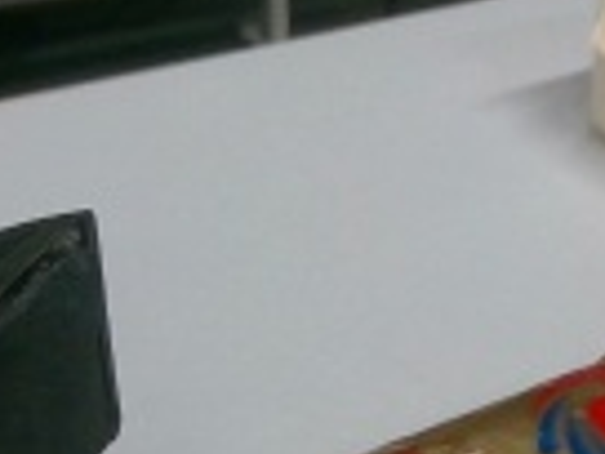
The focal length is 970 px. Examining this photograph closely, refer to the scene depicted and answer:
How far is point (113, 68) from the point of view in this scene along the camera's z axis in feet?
6.837

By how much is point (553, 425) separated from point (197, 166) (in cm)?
23.7

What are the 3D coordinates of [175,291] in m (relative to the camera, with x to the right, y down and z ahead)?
(-0.047, 0.025, 0.392)

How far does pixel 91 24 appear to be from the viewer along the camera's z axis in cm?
227.1

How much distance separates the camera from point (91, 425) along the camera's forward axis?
0.284 ft

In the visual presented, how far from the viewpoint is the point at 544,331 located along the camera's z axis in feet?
1.198

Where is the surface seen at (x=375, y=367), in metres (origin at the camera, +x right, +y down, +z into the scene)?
(0.028, 0.051, 0.353)

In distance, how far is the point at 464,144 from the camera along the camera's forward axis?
0.492 meters

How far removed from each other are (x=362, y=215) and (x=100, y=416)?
1.158 ft

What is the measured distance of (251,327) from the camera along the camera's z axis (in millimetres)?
374

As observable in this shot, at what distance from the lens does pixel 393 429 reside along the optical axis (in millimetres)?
327

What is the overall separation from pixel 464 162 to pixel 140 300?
175mm

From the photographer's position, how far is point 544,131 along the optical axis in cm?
50.1

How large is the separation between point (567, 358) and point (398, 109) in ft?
0.691

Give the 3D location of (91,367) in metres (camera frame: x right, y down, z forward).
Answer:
(-0.017, 0.012, 0.086)

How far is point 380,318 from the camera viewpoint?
1.231 feet

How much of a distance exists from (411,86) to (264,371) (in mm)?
247
